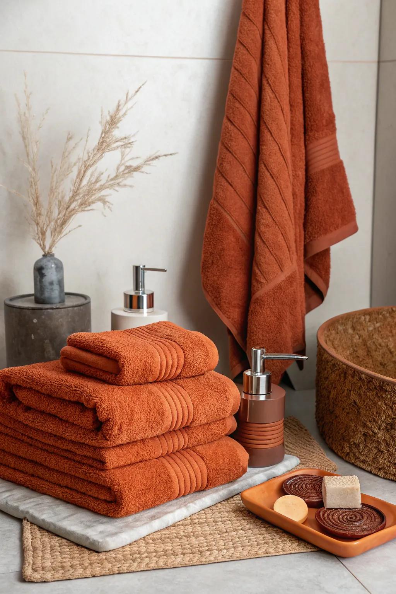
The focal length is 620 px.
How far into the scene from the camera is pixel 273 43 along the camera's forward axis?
40.0 inches

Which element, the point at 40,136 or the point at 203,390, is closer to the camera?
the point at 203,390

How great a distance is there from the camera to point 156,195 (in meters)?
1.11

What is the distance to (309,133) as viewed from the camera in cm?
108

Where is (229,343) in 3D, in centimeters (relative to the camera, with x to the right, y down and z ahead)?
(6, 8, 111)

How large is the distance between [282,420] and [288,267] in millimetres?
287

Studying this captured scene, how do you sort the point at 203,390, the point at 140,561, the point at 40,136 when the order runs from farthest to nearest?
the point at 40,136 → the point at 203,390 → the point at 140,561

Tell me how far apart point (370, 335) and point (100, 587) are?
27.8 inches

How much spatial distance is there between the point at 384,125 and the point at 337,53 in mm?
166

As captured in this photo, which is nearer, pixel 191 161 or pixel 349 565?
pixel 349 565

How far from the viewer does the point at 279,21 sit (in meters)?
1.02

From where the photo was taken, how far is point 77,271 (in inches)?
42.6

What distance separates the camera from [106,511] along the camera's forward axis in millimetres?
699

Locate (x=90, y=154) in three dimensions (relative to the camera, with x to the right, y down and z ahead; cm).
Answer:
(-18, -23, 103)

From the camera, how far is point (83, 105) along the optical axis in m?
1.04

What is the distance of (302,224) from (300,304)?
0.14 metres

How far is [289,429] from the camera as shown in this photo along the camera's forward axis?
1027 millimetres

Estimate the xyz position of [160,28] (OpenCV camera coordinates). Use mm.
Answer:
(-64, -455, 1060)

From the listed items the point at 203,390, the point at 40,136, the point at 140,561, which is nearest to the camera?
the point at 140,561

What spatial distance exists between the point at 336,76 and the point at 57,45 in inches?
20.7

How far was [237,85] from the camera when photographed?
1033mm

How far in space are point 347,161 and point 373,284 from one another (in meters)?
0.26
